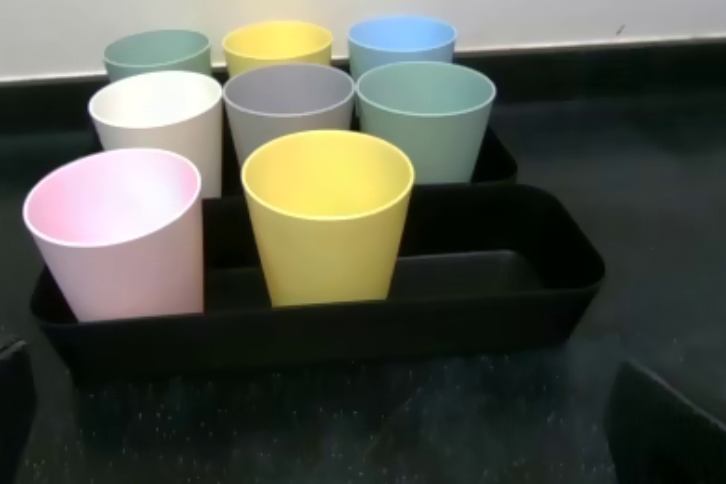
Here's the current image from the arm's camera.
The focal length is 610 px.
For the black tray at (497, 274) to end up at the grey cup at (283, 97), does it shift right or left? -> left
Measured from the camera's view, what's the offset of the pink cup at (112, 207) from the back green cup at (423, 97) in left/right, up/down and forward/back? -> left 168 mm / down 66 mm / back 78 mm
In the photo, is the grey cup at (283, 97) right or left of the blue cup at (423, 32)? -> left
Should the black tray at (497, 274) go down or up in the frame in order to reach the back green cup at (423, 97)? -> up
If the fingers spread to 47 mm, is the pink cup at (112, 207) too wide for them? Yes or no? -> yes
